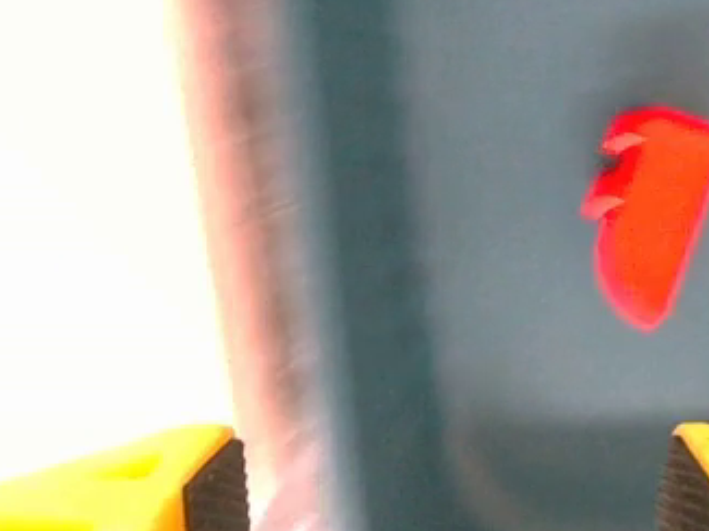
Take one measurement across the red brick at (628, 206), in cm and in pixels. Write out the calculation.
Real size ≈ 2.8 cm
Edge pixels: (588, 191), (698, 232)
Size in pixels = √((698 − 588)² + (232 − 191)²) = 117 px
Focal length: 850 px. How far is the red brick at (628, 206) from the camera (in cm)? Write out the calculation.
Depth = focal length × real size / size in pixels = 850 × 2.8 / 117 = 20.3 cm
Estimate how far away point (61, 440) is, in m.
0.261
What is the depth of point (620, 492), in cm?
23.3
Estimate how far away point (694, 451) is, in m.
0.083
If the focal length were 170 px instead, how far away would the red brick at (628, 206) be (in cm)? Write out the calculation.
Depth = focal length × real size / size in pixels = 170 × 2.8 / 117 = 4.1 cm
